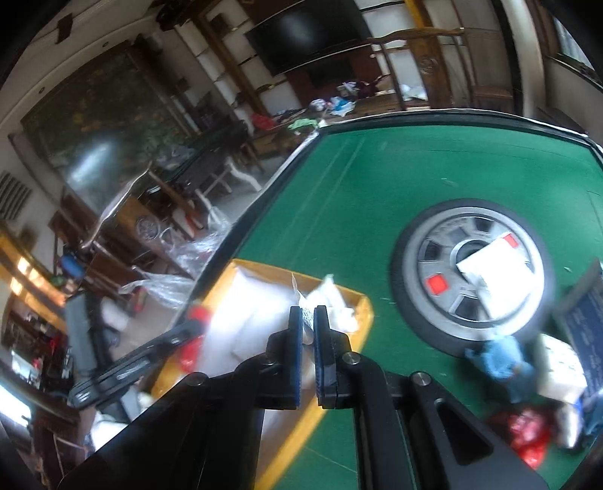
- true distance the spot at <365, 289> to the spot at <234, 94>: 3152 millimetres
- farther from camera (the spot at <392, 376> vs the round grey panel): the round grey panel
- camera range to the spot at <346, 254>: 298 millimetres
